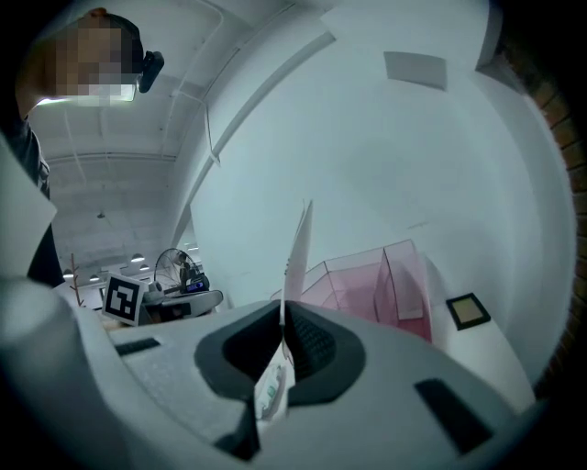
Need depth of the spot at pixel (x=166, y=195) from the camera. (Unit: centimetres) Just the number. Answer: 252
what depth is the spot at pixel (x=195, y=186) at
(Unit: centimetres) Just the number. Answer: 131
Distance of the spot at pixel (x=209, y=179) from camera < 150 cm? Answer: Yes.
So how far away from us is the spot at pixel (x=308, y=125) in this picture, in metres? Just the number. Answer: 0.54
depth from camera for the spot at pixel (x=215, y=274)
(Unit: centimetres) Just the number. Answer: 130
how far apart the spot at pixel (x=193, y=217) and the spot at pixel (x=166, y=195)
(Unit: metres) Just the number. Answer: 2.03
